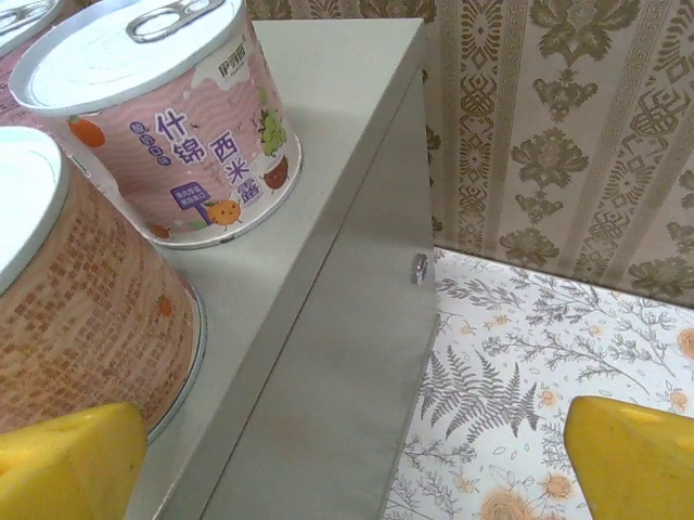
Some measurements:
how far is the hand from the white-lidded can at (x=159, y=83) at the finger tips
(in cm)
9.8
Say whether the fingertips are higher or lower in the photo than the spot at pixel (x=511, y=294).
Lower
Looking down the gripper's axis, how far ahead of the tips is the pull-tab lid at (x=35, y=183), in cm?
2.0
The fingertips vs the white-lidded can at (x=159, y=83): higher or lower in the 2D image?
Lower
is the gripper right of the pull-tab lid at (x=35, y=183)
Yes
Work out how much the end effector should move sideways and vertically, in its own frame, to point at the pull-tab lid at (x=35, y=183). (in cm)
left by 6.9 / up by 4.8
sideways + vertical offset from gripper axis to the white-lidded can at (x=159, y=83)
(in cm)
left by 5.1 / up by 6.7
